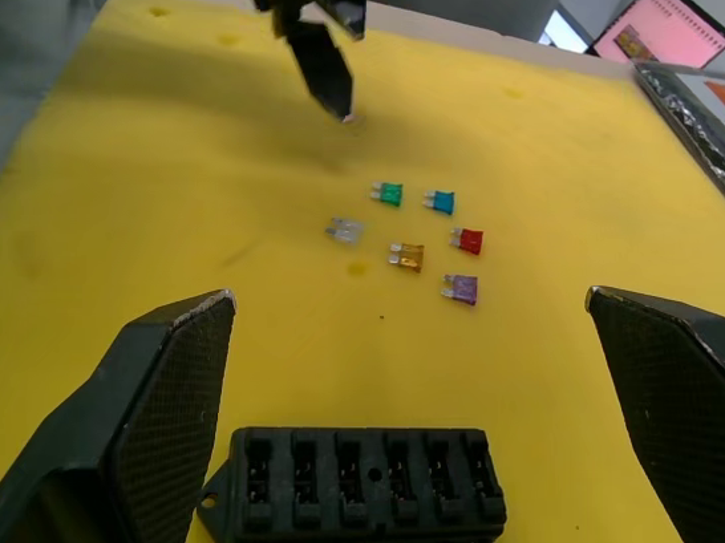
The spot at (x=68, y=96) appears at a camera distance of 0.306 meters.
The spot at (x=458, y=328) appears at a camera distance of 0.258 meters.
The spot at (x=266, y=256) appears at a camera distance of 0.257 meters.
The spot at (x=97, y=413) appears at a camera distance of 0.062 meters.
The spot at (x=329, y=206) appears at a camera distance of 0.297 meters.
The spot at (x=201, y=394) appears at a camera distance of 0.084 meters.
